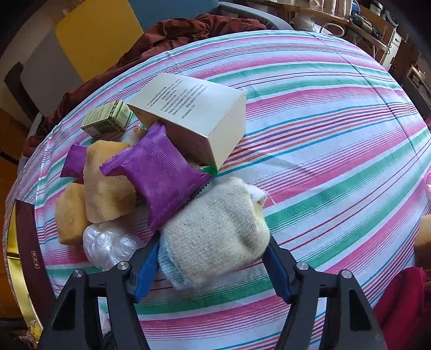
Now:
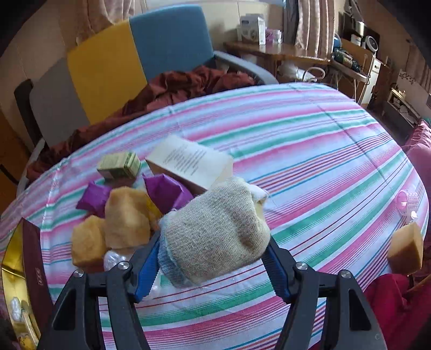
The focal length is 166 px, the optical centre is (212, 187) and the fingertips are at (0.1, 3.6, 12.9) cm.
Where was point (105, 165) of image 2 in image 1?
[89, 121]
